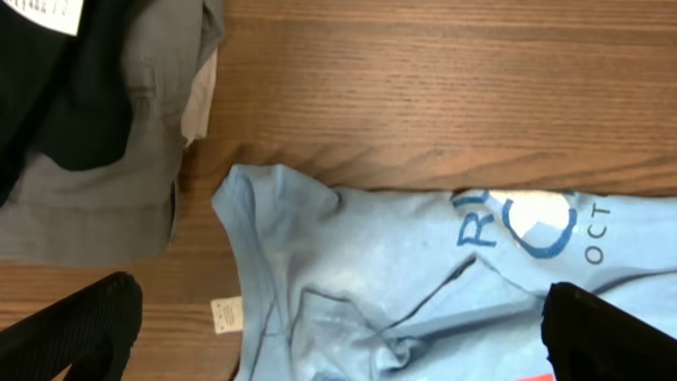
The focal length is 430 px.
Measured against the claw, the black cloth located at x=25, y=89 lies left.
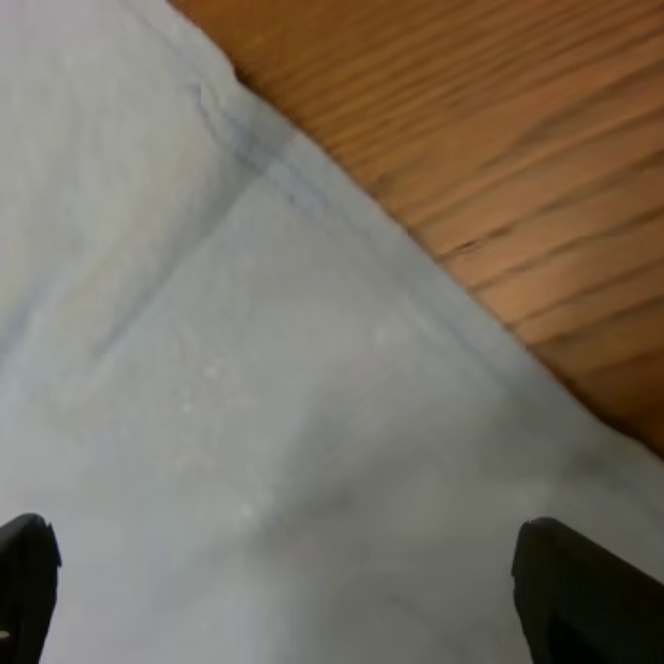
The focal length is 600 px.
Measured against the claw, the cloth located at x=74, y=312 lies left.
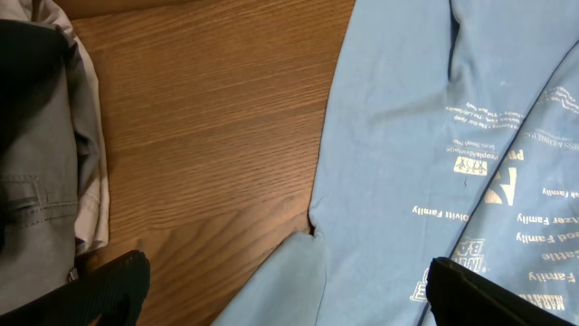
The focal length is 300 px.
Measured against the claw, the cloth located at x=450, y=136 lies right.
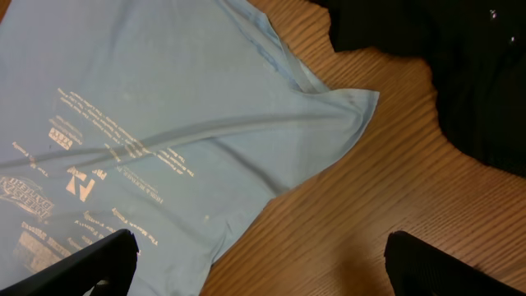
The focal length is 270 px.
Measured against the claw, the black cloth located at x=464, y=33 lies right.
